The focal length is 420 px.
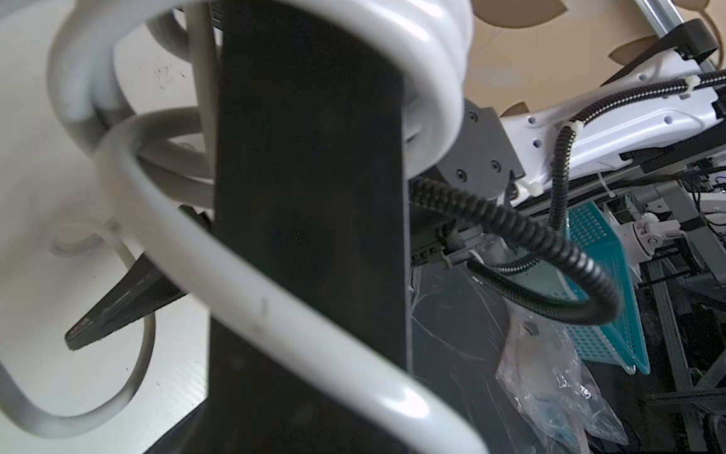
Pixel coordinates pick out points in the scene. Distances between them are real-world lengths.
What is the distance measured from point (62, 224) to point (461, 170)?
349 millimetres

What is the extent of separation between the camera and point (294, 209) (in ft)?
0.224

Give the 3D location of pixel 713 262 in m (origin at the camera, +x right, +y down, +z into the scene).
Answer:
(0.574, 0.046, 0.794)

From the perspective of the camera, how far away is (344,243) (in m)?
0.069

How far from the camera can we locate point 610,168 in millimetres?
353

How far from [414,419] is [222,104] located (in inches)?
2.20

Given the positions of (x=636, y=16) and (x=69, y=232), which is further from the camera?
(x=636, y=16)

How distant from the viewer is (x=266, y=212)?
0.222ft

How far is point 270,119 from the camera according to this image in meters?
0.067

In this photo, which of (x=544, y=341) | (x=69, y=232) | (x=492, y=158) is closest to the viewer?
(x=492, y=158)

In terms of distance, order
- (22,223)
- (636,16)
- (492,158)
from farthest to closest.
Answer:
(636,16), (22,223), (492,158)

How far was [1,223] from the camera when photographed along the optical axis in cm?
32.0

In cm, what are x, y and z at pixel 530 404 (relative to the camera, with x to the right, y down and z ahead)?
(26.6, 26.4, 77.3)

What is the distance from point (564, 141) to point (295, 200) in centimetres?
26.1

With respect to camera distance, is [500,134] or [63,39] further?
[500,134]

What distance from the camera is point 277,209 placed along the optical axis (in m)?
0.068

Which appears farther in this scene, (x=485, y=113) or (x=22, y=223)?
(x=22, y=223)

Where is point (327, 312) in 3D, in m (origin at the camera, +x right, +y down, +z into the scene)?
(-0.006, 0.012, 0.069)

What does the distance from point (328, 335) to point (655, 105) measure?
1.180ft

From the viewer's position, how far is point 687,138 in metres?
0.351

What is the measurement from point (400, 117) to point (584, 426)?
0.855 meters

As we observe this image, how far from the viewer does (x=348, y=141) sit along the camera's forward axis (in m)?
0.069
